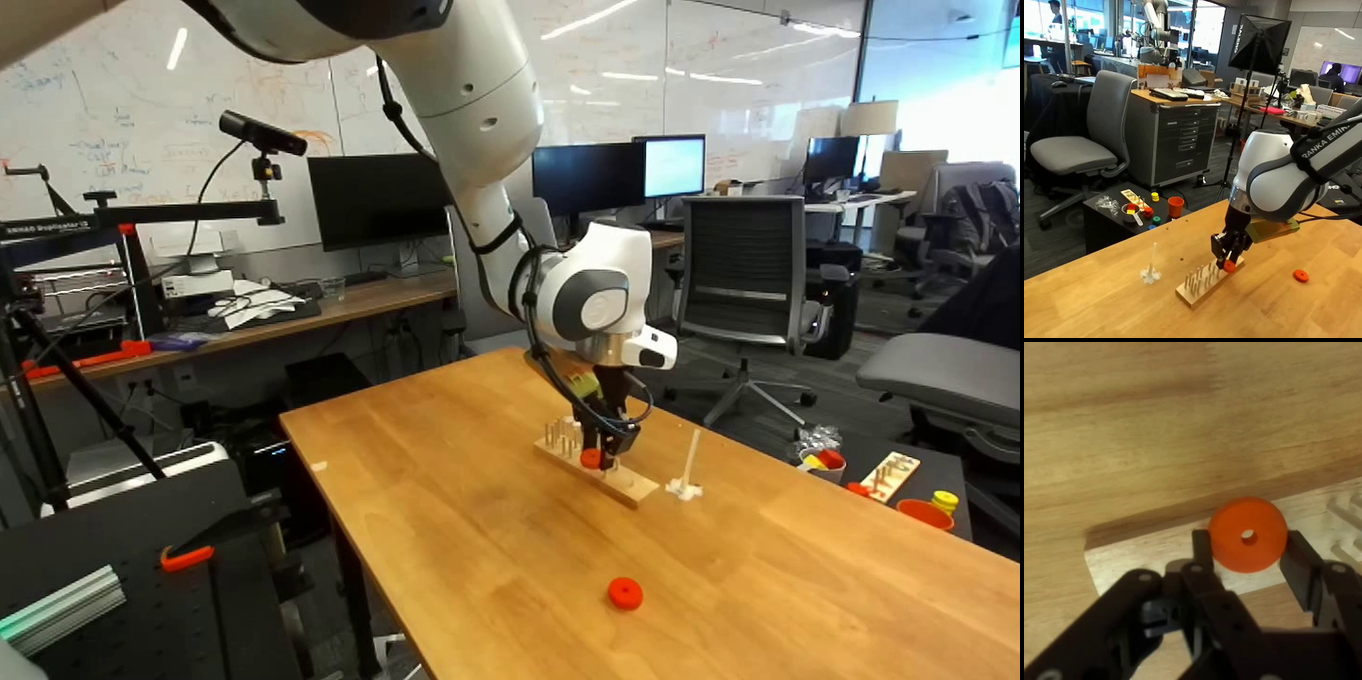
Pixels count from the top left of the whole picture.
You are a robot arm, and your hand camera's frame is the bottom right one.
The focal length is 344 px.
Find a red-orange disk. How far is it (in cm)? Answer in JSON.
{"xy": [1247, 559], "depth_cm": 15.5}
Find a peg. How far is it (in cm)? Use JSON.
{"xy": [1350, 518], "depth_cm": 18.2}
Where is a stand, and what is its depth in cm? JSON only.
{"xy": [1146, 551], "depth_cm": 19.4}
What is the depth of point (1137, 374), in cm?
17.1
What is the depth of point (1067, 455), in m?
0.180
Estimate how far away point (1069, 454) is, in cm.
18.0
